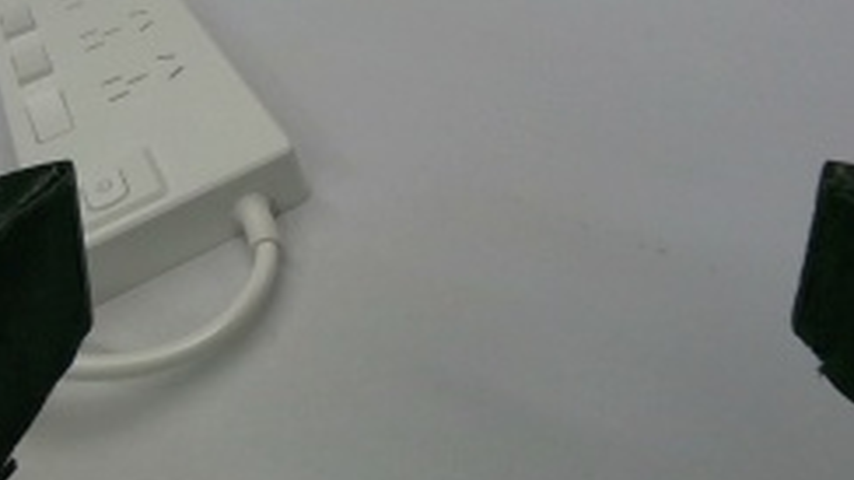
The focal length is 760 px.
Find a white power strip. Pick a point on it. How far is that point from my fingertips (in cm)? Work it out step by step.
Where the fingertips would meet: pixel (429, 194), depth ≈ 11.2 cm
White power strip: pixel (131, 103), depth ≈ 28.4 cm
Forward = object depth - fingertip depth = 28.4 - 11.2 = 17.2 cm
Right of the fingertips ≈ -9.7 cm
Down from the fingertips ≈ -2.1 cm
Straight-line distance = sqrt(forward^2 + right^2 + down^2) = sqrt(17.2^2 + (-9.7)^2 + (-2.1)^2) = 19.9 cm
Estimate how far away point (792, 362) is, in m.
0.19
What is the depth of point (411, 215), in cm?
25.2
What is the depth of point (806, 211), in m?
0.23
